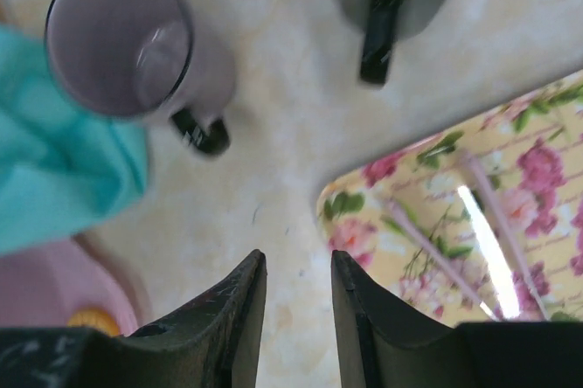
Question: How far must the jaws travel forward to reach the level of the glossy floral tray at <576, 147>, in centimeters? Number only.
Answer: 11.7

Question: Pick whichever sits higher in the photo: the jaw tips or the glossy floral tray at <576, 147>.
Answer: the glossy floral tray at <576, 147>

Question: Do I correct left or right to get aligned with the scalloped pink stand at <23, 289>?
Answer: left

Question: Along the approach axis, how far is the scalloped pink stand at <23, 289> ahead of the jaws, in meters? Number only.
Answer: 0.071

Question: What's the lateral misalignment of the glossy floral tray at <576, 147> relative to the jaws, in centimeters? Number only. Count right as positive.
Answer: +18.9

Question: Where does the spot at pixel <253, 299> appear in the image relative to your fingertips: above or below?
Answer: below

